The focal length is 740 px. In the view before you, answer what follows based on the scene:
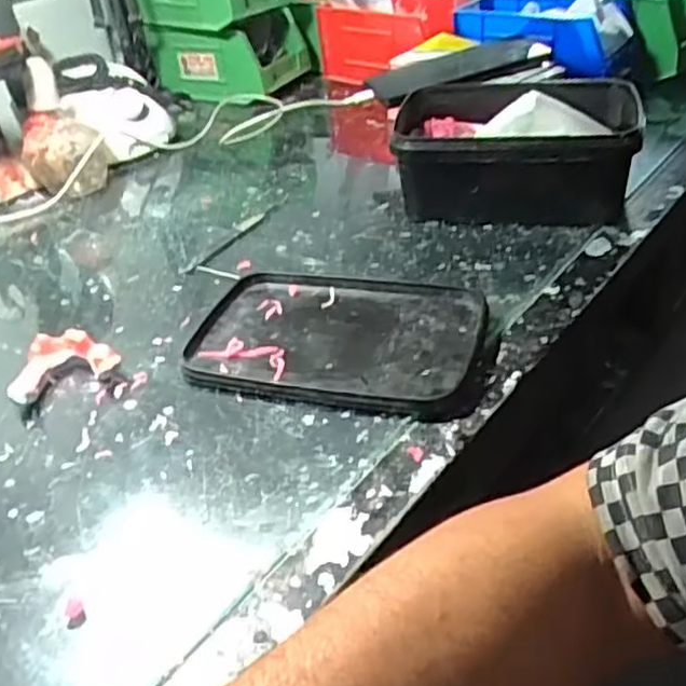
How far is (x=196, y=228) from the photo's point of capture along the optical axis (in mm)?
633

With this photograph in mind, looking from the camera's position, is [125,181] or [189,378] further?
[125,181]

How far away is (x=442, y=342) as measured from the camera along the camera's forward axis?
0.460 m

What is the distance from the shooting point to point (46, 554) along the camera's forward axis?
14.35 inches

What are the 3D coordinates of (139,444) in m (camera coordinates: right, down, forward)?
(-0.115, 0.058, 0.421)

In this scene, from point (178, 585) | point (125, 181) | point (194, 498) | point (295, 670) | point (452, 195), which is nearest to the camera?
point (295, 670)

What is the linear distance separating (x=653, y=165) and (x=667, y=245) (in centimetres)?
7.9

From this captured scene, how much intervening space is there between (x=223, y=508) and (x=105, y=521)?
60 mm

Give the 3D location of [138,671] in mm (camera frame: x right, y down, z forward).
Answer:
(-85, 137, 310)

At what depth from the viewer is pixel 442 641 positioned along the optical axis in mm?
268

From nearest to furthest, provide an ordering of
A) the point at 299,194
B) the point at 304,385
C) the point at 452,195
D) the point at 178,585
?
1. the point at 178,585
2. the point at 304,385
3. the point at 452,195
4. the point at 299,194

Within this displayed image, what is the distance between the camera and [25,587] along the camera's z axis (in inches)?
13.79

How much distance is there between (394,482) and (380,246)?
23.4 cm

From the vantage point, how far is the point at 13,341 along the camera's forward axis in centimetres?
52.3

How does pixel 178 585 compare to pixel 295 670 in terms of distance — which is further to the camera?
pixel 178 585

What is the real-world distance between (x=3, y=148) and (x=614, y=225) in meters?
0.574

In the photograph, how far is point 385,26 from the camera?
2.631ft

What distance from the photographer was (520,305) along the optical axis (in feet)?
1.594

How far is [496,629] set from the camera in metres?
0.271

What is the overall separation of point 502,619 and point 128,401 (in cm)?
27.0

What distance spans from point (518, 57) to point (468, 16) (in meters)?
0.089

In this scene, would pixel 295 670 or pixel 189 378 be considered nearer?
pixel 295 670

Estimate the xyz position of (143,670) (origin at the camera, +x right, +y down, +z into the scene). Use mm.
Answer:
(-83, 137, 311)
